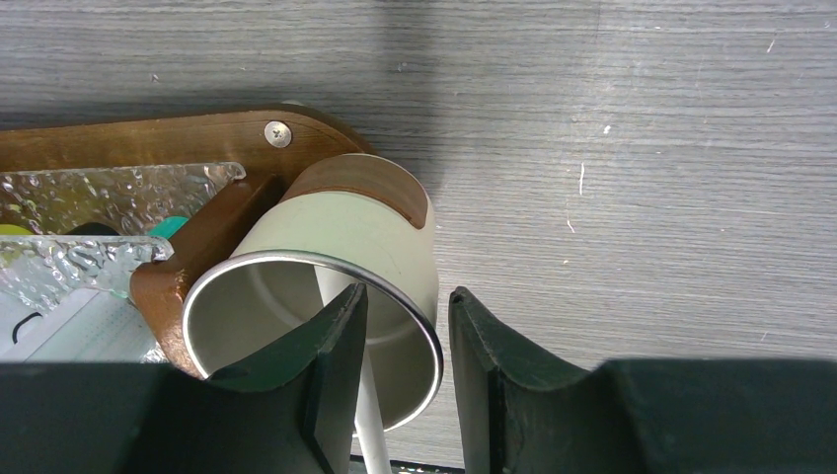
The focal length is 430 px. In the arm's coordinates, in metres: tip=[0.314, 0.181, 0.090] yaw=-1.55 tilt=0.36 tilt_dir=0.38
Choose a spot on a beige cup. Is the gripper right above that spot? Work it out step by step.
Beige cup: at (343, 226)
Spot straight below the gripper: (427, 198)
Error right in the picture: about -0.016 m
Error up in the picture: about 0.032 m (measured parallel to the ground, though from here the point appears below the landing spot)
Picture right, in the arm's axes = (cos(yaw), sin(yaw)) = (cos(-1.55), sin(-1.55)) = (0.021, -1.000)
Picture up, in the arm's axes = (-sin(yaw), cos(yaw)) = (1.000, 0.021)
Move = error right * picture right + error up * picture up = -0.016 * (0.021, -1.000) + 0.032 * (1.000, 0.021) = (0.032, 0.017) m
New position = tip + move = (0.314, 0.181) + (0.032, 0.017) = (0.346, 0.198) m
Distance to move = sqrt(0.032^2 + 0.017^2) = 0.036 m
Lined up (within 0.02 m)? 0.036 >= 0.02, so no
